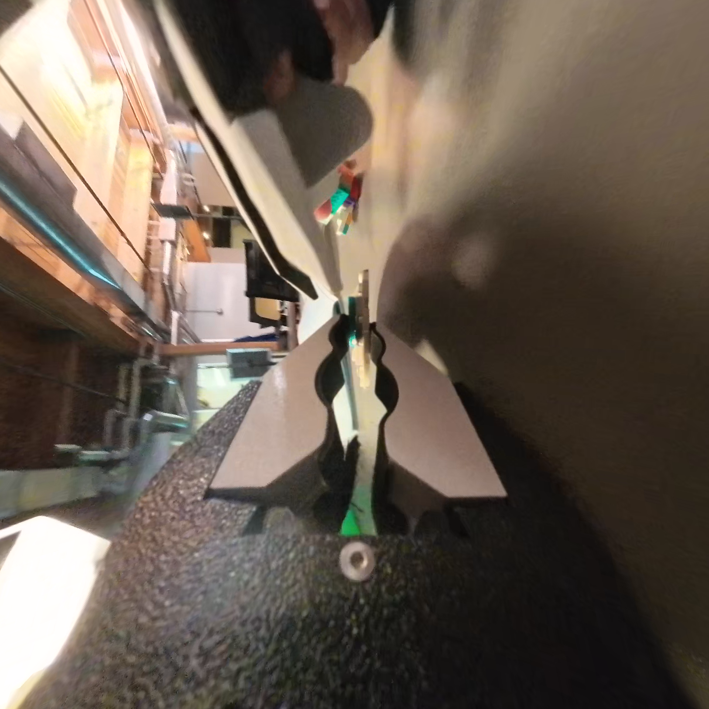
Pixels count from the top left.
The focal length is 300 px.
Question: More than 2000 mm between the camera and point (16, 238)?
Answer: Yep

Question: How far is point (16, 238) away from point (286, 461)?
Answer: Going straight from point (16, 238) to point (286, 461) covers 4245 mm.

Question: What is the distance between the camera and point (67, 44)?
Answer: The depth of point (67, 44) is 3938 mm.

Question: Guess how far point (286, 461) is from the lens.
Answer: The range from the camera to point (286, 461) is 70 mm.

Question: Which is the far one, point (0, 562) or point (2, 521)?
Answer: Checking point (0, 562) against point (2, 521), the farther from the camera turns out to be point (2, 521).

